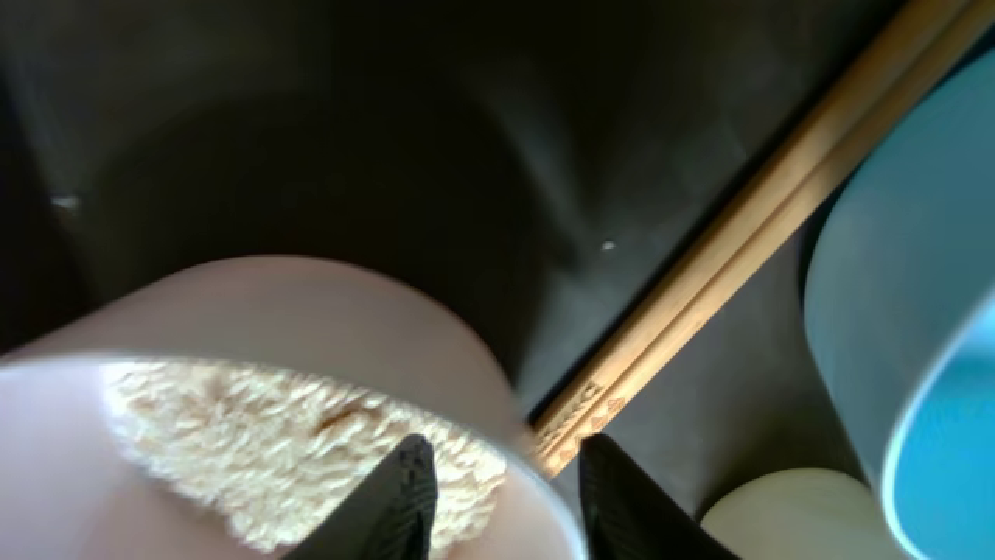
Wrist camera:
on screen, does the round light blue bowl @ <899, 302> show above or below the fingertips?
Above
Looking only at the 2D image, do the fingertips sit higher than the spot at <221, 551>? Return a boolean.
True
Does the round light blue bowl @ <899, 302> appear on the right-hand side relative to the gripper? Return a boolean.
True
